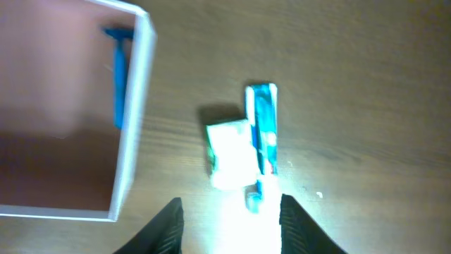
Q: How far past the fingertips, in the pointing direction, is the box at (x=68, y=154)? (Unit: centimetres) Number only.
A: 16.4
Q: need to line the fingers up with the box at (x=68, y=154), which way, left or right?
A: left
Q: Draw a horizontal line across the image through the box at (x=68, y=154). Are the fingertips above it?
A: no
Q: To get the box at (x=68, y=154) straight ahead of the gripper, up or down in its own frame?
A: down
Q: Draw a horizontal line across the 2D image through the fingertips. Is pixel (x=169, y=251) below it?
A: yes
